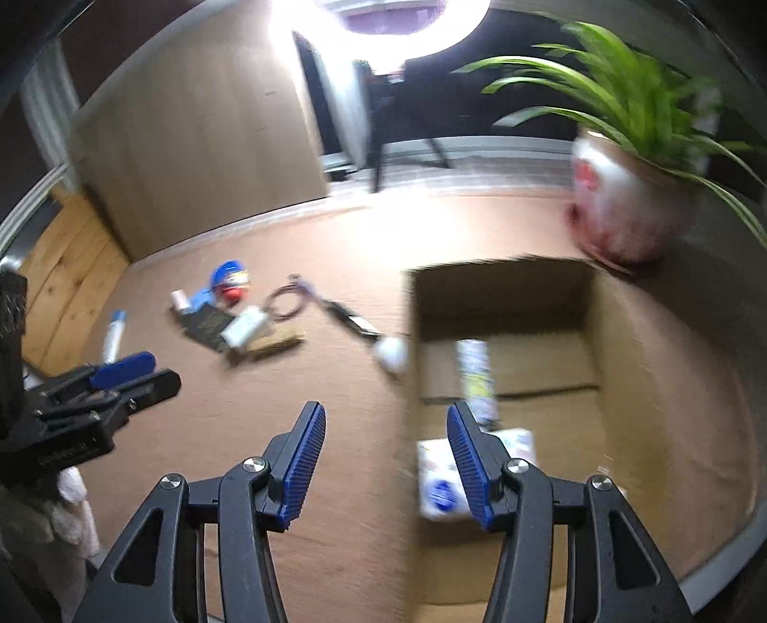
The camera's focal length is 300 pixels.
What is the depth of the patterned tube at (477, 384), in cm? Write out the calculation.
Real size ≈ 2.6 cm
Edges: (461, 387), (494, 382)
Size in the image = sqrt((494 - 461)^2 + (387 - 382)^2) = 33 px
Depth = focal length * real size / size in the image = 300 * 2.6 / 33 = 23.6 cm
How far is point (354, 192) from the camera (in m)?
0.452
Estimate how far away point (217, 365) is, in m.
0.295
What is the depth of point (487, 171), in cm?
43.1
